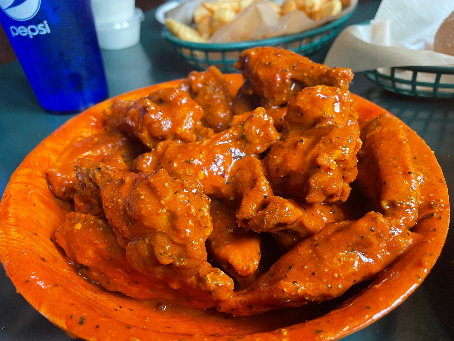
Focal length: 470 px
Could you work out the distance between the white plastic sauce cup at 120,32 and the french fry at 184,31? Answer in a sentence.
I'd say 12.2 cm.

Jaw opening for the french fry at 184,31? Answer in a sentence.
I'd say 1.5 cm.

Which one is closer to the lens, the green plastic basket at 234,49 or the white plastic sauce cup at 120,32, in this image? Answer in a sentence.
The nearer one is the green plastic basket.

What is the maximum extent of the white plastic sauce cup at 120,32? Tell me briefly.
6.4 cm or so.

